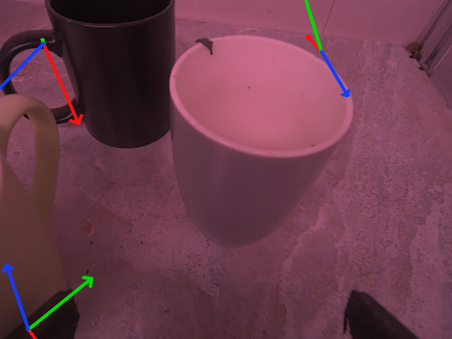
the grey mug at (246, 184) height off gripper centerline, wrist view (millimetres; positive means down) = -26
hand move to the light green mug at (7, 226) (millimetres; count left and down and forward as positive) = (58, -33, 2)
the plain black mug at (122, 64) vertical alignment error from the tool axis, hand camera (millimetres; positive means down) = -55
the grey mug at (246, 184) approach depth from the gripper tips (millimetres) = 31
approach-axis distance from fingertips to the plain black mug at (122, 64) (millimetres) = 118
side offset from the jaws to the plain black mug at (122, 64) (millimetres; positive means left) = 52
